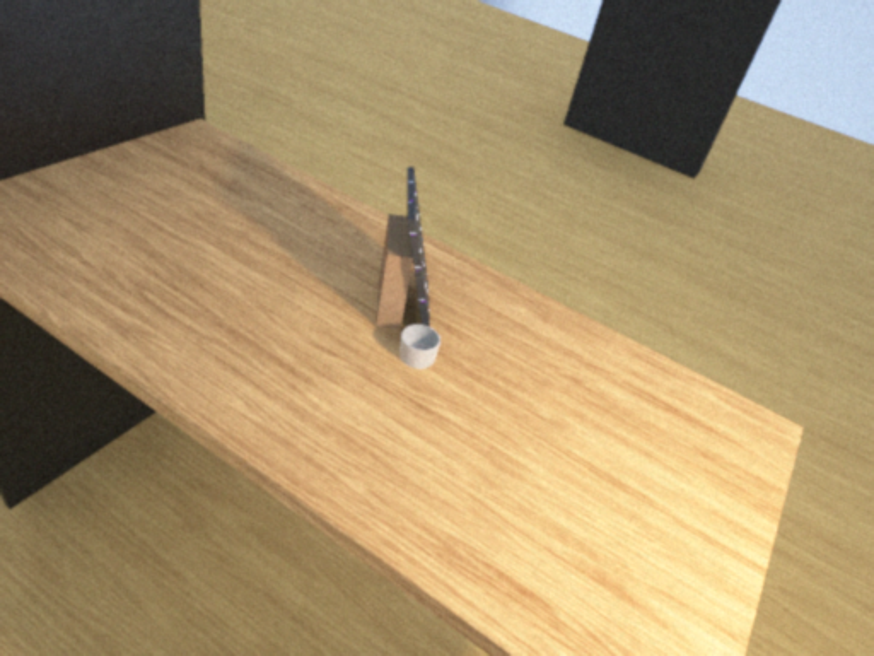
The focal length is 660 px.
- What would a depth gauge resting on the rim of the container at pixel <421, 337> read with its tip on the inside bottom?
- 0.030 m
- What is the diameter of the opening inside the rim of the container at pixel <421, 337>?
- 0.050 m
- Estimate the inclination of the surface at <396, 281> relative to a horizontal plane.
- 90°
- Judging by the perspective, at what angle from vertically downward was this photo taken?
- 51°
